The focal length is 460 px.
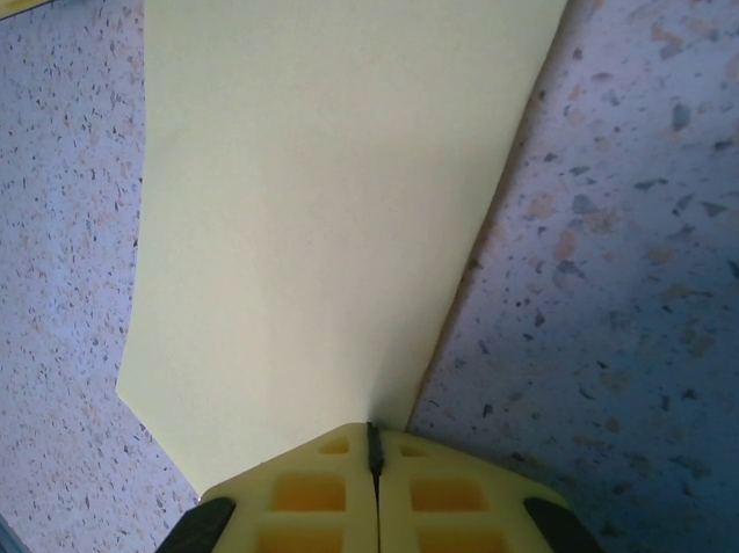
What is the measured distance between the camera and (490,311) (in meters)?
0.08

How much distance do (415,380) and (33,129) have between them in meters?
0.18

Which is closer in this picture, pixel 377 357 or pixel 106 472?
pixel 377 357

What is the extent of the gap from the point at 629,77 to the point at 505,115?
0.057 ft

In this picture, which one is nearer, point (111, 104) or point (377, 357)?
point (377, 357)

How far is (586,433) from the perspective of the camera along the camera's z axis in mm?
70

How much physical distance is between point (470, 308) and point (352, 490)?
35 mm

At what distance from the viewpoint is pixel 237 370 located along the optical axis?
116mm

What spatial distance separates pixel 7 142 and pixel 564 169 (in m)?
0.22

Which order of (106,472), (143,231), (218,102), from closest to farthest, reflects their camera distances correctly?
(218,102) < (143,231) < (106,472)

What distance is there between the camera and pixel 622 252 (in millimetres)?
65

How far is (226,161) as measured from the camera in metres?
0.11

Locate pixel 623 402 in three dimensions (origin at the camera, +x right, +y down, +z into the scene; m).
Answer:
(0.038, 0.019, 0.066)

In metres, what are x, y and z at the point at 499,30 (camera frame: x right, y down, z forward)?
(0.020, -0.039, 0.071)

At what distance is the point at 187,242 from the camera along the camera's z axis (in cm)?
12.3

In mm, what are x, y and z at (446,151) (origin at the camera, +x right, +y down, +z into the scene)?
(13, -21, 78)

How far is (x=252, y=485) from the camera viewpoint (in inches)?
2.62

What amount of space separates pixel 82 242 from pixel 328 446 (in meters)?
0.13

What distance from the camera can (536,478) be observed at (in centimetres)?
7.5

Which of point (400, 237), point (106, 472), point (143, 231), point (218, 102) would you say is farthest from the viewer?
point (106, 472)

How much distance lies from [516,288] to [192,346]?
92 mm

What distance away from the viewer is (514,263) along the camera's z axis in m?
0.07

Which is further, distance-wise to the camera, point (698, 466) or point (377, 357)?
point (377, 357)
